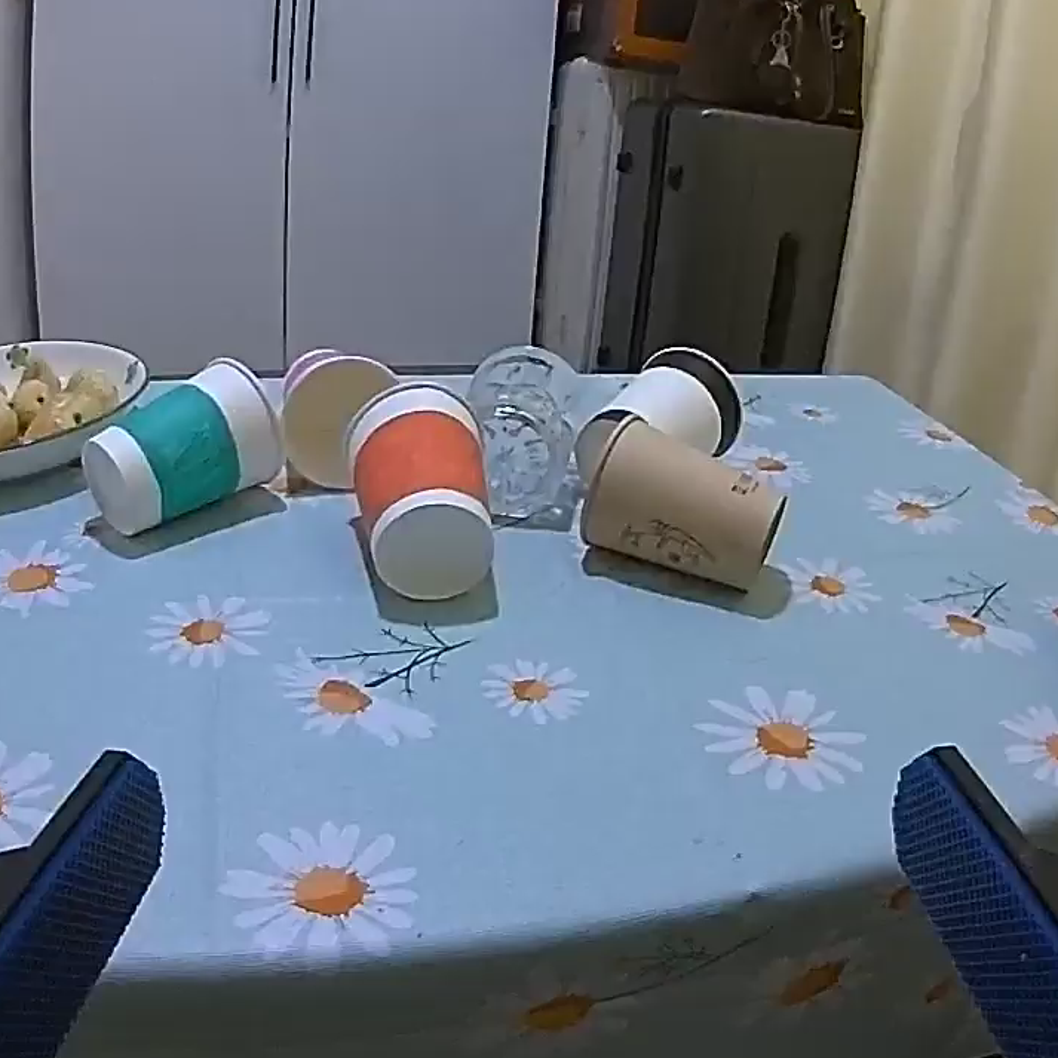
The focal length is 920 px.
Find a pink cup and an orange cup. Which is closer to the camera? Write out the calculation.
Pink cup: at (334, 413), depth ≈ 49.5 cm
Orange cup: at (423, 487), depth ≈ 40.0 cm
Depths: 40.0 < 49.5
Answer: orange cup
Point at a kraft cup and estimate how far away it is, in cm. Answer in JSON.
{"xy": [683, 509], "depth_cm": 42.7}
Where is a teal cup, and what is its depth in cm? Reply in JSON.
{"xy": [183, 465], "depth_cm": 43.5}
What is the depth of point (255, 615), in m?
0.394
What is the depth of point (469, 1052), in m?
0.271
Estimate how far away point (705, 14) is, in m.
1.315
